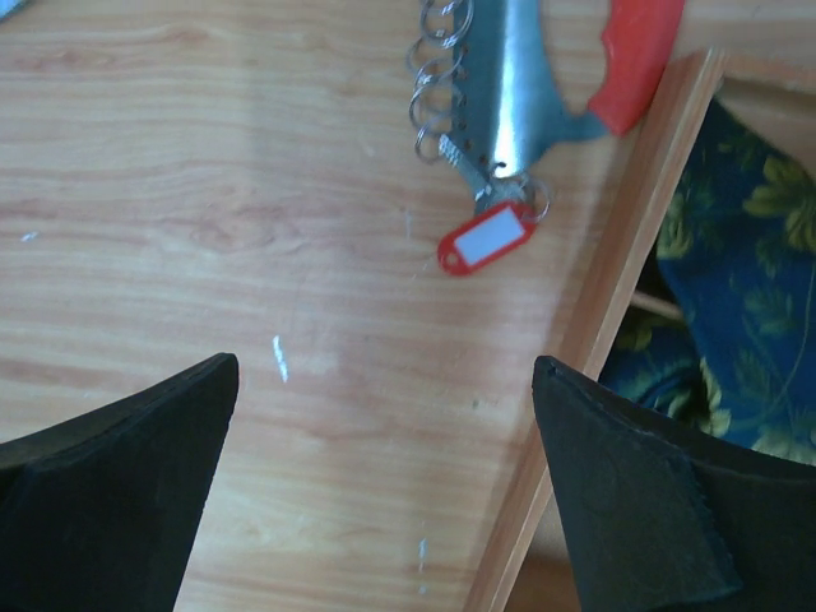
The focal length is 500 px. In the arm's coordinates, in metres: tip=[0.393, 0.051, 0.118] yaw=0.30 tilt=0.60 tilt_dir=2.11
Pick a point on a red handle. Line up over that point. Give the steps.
Red handle: pixel (639, 37)
Going straight down, the gripper lands at: (423, 285)
Error right in the picture: about 0.086 m
Error up in the picture: about 0.108 m
Picture right, in the arm's axes = (cos(yaw), sin(yaw)) = (cos(0.30), sin(0.30)) = (0.955, 0.296)
Picture up, in the arm's axes = (-sin(yaw), cos(yaw)) = (-0.296, 0.955)
Move = error right * picture right + error up * picture up = 0.086 * (0.955, 0.296) + 0.108 * (-0.296, 0.955) = (0.050, 0.129) m
New position = tip + move = (0.393, 0.051) + (0.050, 0.129) = (0.443, 0.180) m
Distance to move = sqrt(0.050^2 + 0.129^2) = 0.138 m
Lined up before the move (within 0.02 m)? 0.138 >= 0.02, so no
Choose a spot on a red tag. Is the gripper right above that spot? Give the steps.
Red tag: pixel (502, 228)
Going straight down, the gripper lands at: (423, 285)
Error right in the picture: about 0.037 m
Error up in the picture: about 0.029 m
Picture right, in the arm's axes = (cos(yaw), sin(yaw)) = (cos(0.30), sin(0.30)) = (0.955, 0.296)
Picture up, in the arm's axes = (-sin(yaw), cos(yaw)) = (-0.296, 0.955)
Move = error right * picture right + error up * picture up = 0.037 * (0.955, 0.296) + 0.029 * (-0.296, 0.955) = (0.027, 0.039) m
New position = tip + move = (0.393, 0.051) + (0.027, 0.039) = (0.420, 0.090) m
Distance to move = sqrt(0.027^2 + 0.039^2) = 0.047 m
Lined up (within 0.02 m)? 0.047 >= 0.02, so no
